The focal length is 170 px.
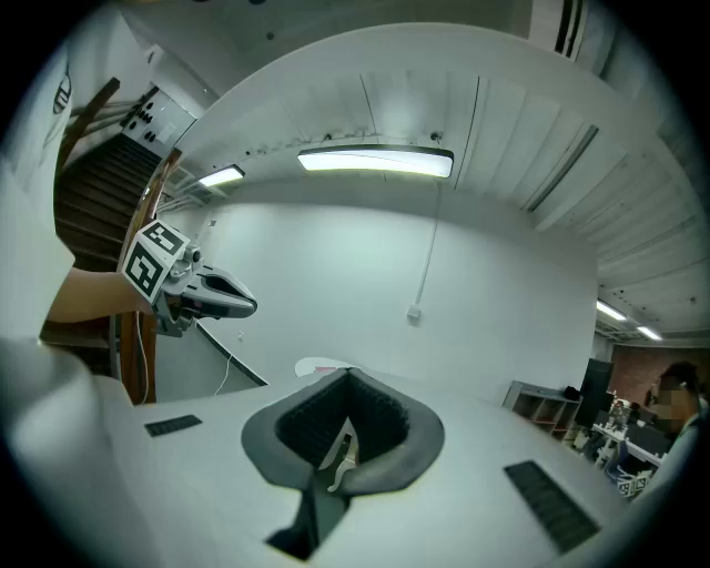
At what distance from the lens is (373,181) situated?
158.4 cm

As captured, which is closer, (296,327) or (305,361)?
(305,361)

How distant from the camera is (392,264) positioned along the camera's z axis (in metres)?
1.380

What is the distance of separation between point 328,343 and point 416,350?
731mm

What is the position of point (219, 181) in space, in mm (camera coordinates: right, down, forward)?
(-1781, -1371, 1643)

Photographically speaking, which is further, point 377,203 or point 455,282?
point 377,203

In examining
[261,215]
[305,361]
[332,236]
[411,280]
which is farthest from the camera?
[261,215]

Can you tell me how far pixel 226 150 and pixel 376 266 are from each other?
91.99 inches

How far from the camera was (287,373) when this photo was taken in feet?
4.796

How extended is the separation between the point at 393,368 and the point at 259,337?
139.2 cm

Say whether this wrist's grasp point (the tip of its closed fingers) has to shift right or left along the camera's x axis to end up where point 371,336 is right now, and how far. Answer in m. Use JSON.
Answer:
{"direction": "right", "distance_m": 0.145}

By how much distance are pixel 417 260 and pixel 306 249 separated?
1064 mm

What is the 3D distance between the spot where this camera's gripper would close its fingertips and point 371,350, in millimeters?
1296

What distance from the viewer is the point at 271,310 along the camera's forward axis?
1.633m

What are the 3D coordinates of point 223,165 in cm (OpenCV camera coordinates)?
(-190.7, -174.5, 176.4)

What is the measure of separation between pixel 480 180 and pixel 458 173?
8.15 inches

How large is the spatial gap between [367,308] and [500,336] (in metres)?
1.109

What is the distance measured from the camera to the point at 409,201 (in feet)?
4.713

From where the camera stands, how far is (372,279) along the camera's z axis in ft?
4.607

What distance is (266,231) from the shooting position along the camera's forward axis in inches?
73.22

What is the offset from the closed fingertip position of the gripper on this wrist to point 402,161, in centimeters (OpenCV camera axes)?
(31.8, -85.4, 81.2)

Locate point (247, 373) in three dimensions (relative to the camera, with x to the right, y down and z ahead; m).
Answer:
(-1.194, 0.993, 1.574)

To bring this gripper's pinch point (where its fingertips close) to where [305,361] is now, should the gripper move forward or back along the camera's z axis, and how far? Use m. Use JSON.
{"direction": "forward", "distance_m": 0.977}

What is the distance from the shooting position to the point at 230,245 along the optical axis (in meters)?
2.039

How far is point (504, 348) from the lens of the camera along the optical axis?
1.007 m

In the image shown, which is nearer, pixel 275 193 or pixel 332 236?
pixel 332 236

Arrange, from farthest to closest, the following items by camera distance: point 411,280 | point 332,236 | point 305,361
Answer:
point 332,236
point 411,280
point 305,361
